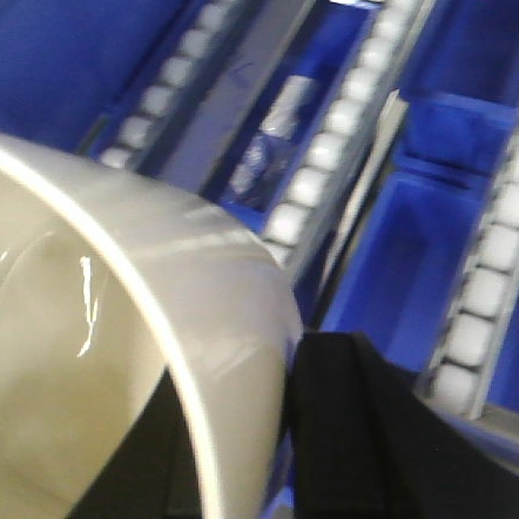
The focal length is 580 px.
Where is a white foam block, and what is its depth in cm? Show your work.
Position in the image: (471, 334)
Edges: (461, 363), (476, 317)
Apparent size = √((476 − 461)² + (363 − 317)²) = 48 px
True size ≈ 3.0 cm
Depth = focal length × true size ÷ apparent size = 580 × 3.0 ÷ 48 = 36.2 cm
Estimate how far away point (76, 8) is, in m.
0.42
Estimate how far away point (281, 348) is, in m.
0.11
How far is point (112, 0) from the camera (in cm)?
45.0
